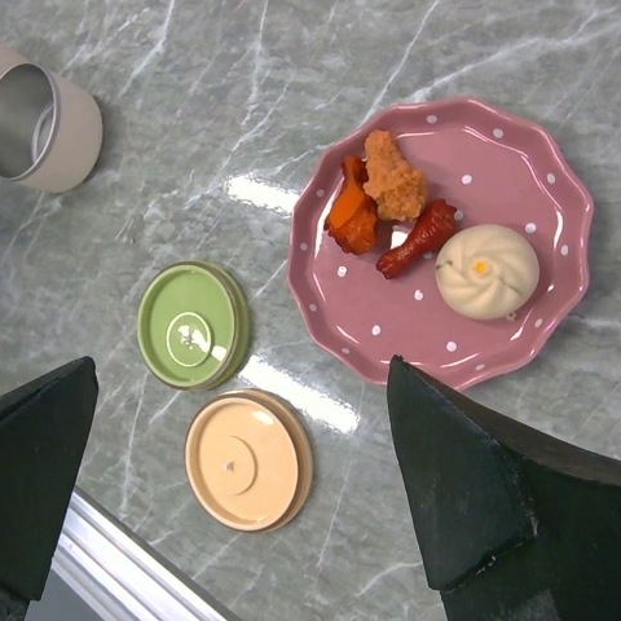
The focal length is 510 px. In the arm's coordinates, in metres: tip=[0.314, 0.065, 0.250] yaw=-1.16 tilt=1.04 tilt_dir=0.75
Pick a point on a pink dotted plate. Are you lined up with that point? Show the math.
Pink dotted plate: at (493, 162)
Going straight down, the gripper lands at: (422, 356)
Offset right in the picture ≈ 0.051 m
Offset up in the picture ≈ 0.127 m
Picture right, in the arm's axes = (cos(yaw), sin(yaw)) = (cos(-1.16), sin(-1.16)) = (0.399, -0.917)
Picture up, in the arm's axes = (-sin(yaw), cos(yaw)) = (0.917, 0.399)
Move = offset right × picture right + offset up × picture up = 0.051 × (0.399, -0.917) + 0.127 × (0.917, 0.399) = (0.137, 0.004) m
New position = tip + move = (0.314, 0.065) + (0.137, 0.004) = (0.451, 0.069) m
Distance to move = √(0.137² + 0.004²) = 0.137 m
Lined up (within 0.02 m)? 0.137 ≥ 0.02, so no
